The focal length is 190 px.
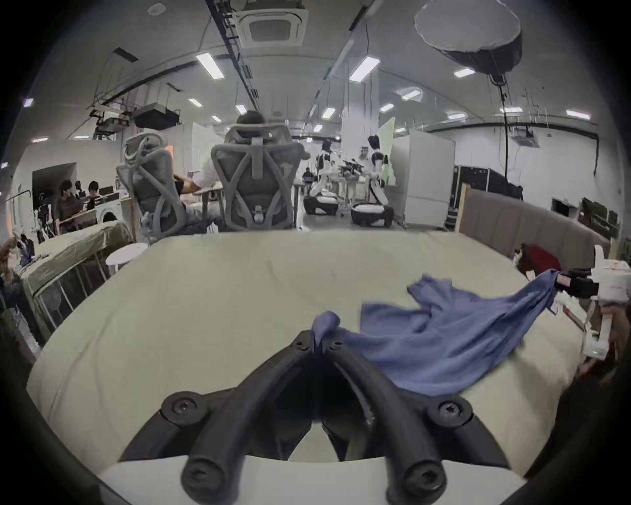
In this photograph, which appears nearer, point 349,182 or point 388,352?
point 388,352

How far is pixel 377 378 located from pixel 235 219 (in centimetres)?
117.4

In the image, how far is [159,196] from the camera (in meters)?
0.88

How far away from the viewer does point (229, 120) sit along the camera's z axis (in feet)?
19.02

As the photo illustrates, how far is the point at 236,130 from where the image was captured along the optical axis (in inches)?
30.44

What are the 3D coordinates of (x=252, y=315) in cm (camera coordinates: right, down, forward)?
(-13.7, 13.3, 37.0)

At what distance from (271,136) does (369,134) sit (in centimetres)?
549.3

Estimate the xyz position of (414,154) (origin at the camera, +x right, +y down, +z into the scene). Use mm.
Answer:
(1646, -1653, 2579)

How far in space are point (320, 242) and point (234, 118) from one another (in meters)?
7.98

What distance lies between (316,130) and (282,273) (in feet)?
27.01

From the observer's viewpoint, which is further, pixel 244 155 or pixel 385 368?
pixel 244 155

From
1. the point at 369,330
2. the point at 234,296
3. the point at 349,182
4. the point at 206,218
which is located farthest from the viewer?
the point at 349,182

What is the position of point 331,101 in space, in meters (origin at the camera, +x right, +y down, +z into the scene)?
(0.542, -5.531, 5.380)

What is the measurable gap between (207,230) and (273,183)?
77.1 cm

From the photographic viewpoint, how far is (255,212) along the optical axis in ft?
3.43

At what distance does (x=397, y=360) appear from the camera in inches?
9.71

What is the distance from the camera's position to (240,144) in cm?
78.6

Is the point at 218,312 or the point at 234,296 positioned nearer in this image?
the point at 218,312

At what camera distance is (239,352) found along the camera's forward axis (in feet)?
0.91

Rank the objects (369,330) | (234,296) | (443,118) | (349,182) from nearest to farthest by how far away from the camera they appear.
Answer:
1. (369,330)
2. (234,296)
3. (349,182)
4. (443,118)

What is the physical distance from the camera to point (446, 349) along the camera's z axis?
10.01 inches

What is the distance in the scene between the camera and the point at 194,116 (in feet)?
15.86

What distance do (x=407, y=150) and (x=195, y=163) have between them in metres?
6.30
